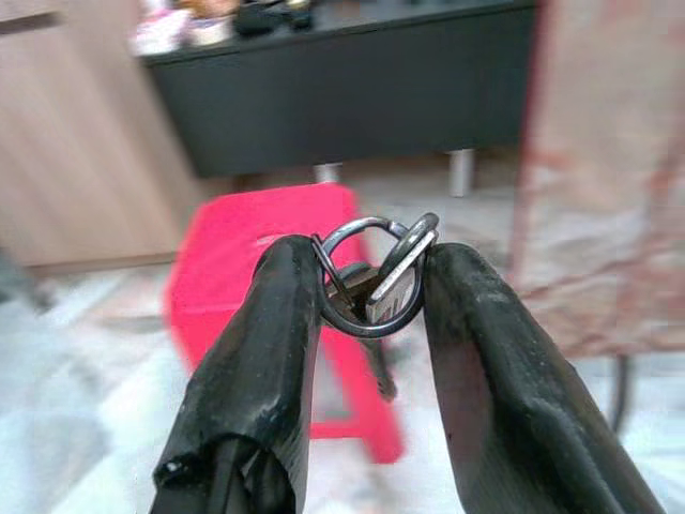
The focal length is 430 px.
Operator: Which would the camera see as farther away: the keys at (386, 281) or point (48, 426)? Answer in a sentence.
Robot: As for the keys at (386, 281) and point (48, 426), the farther away is point (48, 426).
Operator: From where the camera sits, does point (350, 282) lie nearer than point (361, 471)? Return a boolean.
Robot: true
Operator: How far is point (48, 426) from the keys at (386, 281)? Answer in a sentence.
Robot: The estimated distance from the keys at (386, 281) to point (48, 426) is 1.229 m.
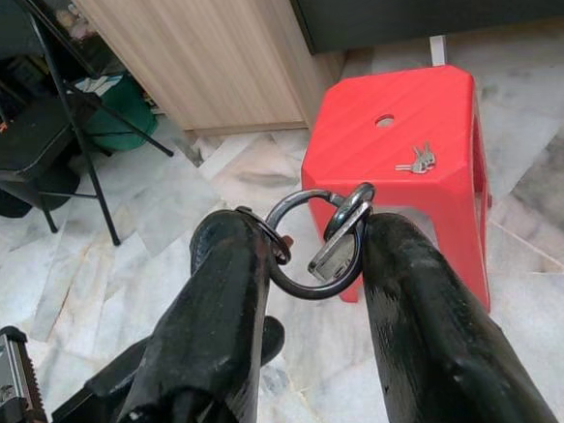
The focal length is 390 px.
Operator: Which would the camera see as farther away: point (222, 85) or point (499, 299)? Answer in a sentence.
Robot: As for point (222, 85) and point (499, 299), the farther away is point (222, 85).
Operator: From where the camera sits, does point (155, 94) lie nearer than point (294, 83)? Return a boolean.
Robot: false
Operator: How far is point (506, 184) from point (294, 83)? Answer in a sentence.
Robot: The estimated distance from point (294, 83) to point (506, 184) is 0.675 m.
